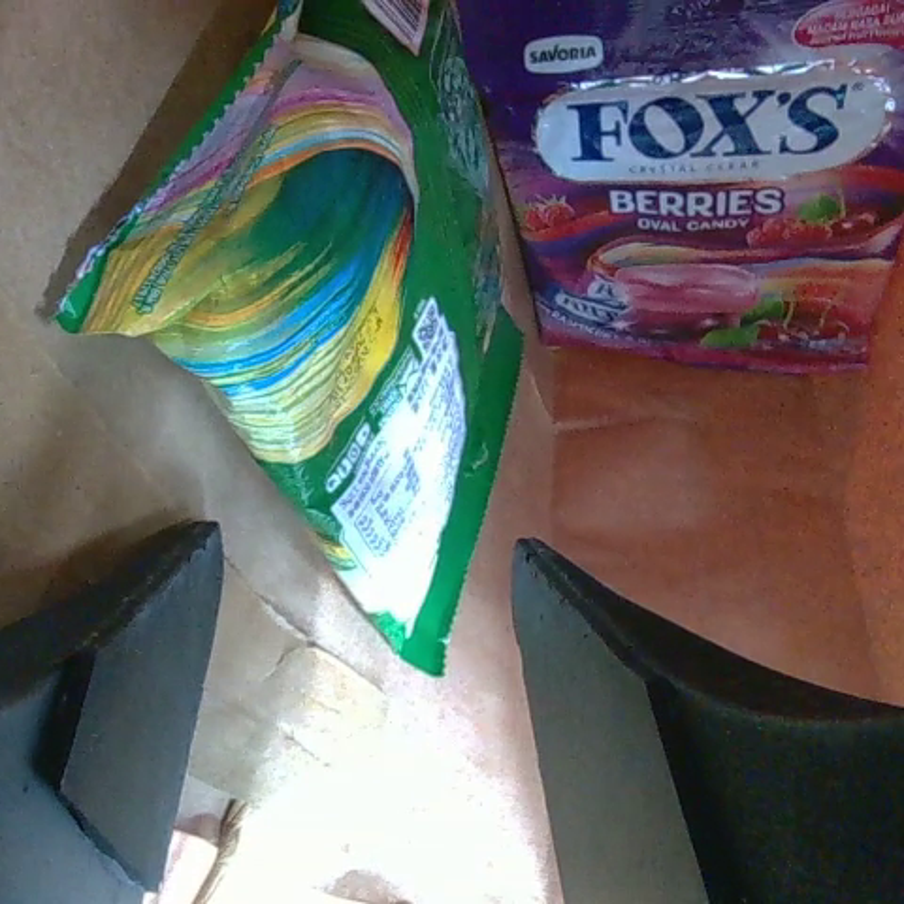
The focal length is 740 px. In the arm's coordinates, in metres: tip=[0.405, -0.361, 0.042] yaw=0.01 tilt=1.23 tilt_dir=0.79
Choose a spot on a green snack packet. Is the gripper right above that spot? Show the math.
Green snack packet: at (306, 258)
Going straight down, the gripper lands at: (320, 543)
Offset right in the image ≈ -0.024 m
Offset up in the image ≈ 0.054 m
Image right, in the arm's axes = (cos(yaw), sin(yaw)) = (cos(0.01), sin(0.01)) = (1.000, 0.010)
Image up, in the arm's axes = (-sin(yaw), cos(yaw)) = (-0.010, 1.000)
Move = offset right * image right + offset up * image up = -0.024 * (1.000, 0.010) + 0.054 * (-0.010, 1.000) = (-0.025, 0.054) m
Target = tip + move = (0.405, -0.361) + (-0.025, 0.054) = (0.380, -0.307) m
Length of the move = sqrt((-0.025)^2 + 0.054^2) = 0.060 m
Lined up (within 0.02 m)? 0.060 >= 0.02, so no
